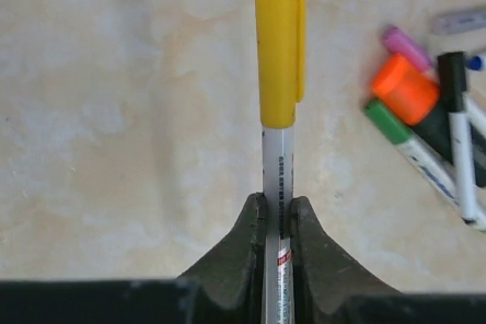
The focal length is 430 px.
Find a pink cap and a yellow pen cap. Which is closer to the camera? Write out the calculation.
Pink cap: pixel (396, 39), depth ≈ 23.4 cm
Yellow pen cap: pixel (279, 4), depth ≈ 11.2 cm
Depths: 11.2 < 23.4
Closer: yellow pen cap
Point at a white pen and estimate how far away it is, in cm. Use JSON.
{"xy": [450, 64], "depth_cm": 22.9}
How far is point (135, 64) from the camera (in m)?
0.209
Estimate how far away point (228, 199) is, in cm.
23.4
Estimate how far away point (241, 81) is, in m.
0.224
